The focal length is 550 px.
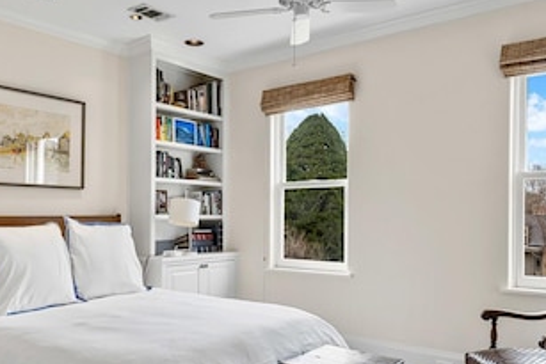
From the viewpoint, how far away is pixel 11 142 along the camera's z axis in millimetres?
3872

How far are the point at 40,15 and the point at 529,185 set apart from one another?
360 centimetres

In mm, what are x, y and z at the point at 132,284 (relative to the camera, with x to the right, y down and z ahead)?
(-973, 716, 3750)

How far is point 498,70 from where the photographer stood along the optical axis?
12.2 ft

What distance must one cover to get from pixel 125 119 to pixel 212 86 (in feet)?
3.10

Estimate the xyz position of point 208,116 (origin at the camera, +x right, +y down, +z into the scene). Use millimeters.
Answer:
(-603, -610, 5146)

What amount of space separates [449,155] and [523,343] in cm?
134

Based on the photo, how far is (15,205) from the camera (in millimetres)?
3922

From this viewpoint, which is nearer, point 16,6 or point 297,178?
point 16,6

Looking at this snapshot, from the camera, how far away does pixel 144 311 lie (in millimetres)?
3118

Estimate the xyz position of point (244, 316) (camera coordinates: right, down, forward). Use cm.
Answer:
(-16, 74, 297)

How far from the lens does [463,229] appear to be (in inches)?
150

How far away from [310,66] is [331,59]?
22 centimetres

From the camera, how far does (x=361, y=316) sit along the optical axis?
430 centimetres

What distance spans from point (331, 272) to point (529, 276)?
4.96 ft

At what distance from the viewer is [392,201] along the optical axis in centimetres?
418

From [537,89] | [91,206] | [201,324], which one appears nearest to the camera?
[201,324]

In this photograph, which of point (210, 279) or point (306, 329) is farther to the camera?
point (210, 279)

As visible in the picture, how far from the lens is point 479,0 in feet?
12.4

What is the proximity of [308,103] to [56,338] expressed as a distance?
9.36 feet

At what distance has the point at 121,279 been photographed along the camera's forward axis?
3699 mm

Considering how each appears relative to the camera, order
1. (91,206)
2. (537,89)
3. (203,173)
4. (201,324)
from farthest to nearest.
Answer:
(203,173) → (91,206) → (537,89) → (201,324)
